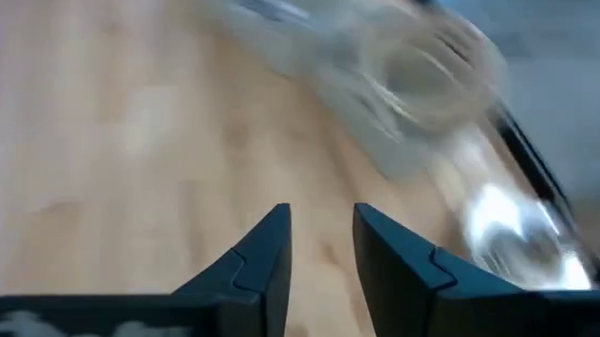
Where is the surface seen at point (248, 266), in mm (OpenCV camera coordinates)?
(-10, 19, 67)

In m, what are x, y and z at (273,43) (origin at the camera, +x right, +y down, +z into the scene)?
(-0.031, -0.142, 0.395)

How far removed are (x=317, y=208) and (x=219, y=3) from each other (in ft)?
0.863

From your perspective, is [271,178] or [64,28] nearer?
[271,178]

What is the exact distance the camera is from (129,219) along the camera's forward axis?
31.2cm

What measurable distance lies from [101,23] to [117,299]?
49.2 centimetres

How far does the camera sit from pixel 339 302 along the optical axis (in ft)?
1.009

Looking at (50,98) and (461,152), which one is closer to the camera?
(50,98)

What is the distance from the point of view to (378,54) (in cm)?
40.3

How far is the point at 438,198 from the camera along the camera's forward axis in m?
0.385

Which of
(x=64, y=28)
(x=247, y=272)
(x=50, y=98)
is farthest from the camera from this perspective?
(x=64, y=28)

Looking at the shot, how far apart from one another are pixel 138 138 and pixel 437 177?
0.328 meters

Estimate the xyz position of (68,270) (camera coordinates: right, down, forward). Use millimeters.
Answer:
(-188, 83, 281)

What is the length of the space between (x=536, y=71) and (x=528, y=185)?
1.901 meters

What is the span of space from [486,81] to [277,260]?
35.5 cm

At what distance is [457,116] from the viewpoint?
345mm

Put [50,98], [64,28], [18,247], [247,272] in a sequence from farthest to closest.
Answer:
1. [64,28]
2. [50,98]
3. [18,247]
4. [247,272]

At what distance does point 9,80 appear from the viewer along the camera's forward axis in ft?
1.184

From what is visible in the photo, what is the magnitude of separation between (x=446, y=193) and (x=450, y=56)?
0.494ft

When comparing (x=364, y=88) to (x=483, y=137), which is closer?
(x=364, y=88)

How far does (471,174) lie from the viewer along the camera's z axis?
1.348 feet

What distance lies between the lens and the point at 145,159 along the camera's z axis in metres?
0.344

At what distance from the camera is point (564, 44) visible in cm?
209.3
